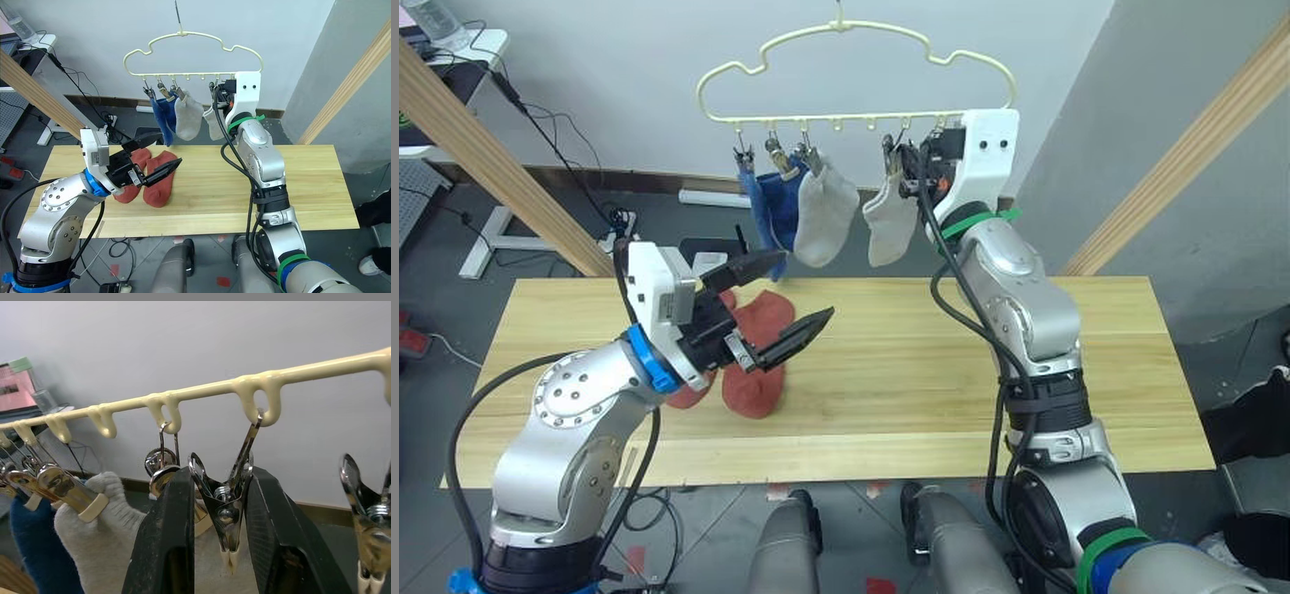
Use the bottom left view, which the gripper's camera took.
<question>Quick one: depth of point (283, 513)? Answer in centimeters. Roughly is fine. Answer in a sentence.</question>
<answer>The camera sees point (283, 513) at a depth of 7 centimeters.</answer>
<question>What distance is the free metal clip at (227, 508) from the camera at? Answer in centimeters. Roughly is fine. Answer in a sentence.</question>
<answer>Relative to the camera, the free metal clip at (227, 508) sits at a depth of 9 centimeters.</answer>
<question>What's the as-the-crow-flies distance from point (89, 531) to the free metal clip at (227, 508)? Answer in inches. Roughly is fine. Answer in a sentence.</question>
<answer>The straight-line distance between point (89, 531) and the free metal clip at (227, 508) is 3 inches.</answer>
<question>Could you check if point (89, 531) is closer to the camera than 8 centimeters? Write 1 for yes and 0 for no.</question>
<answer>0</answer>
